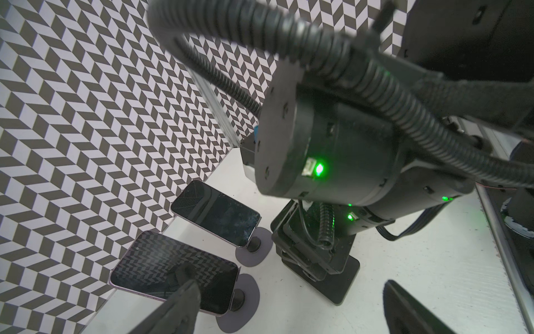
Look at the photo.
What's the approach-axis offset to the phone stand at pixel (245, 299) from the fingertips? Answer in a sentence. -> Only counting the approach direction, the phone stand at pixel (245, 299) is forward of the fingertip plane by 14.4 centimeters.
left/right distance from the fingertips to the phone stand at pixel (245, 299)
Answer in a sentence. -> Seen from the wrist camera, the phone stand at pixel (245, 299) is offset from the fingertips by 7.1 centimeters to the left.
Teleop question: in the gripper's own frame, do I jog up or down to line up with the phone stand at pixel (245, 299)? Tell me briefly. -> It's down.
